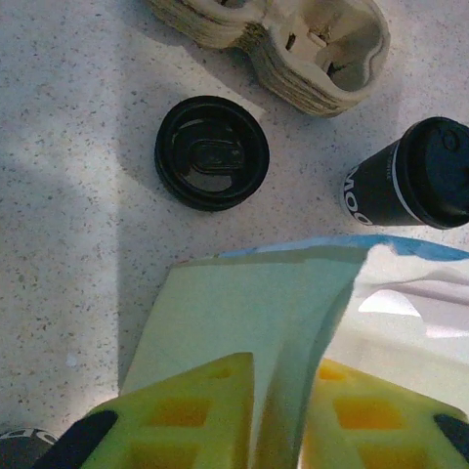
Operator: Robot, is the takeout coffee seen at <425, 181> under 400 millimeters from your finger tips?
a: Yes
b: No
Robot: a
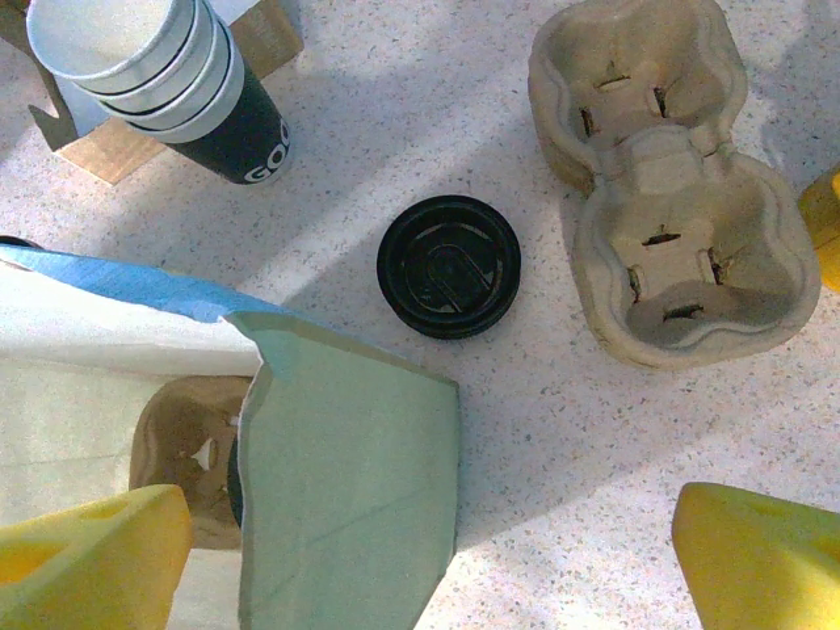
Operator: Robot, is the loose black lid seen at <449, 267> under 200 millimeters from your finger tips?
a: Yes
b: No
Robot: b
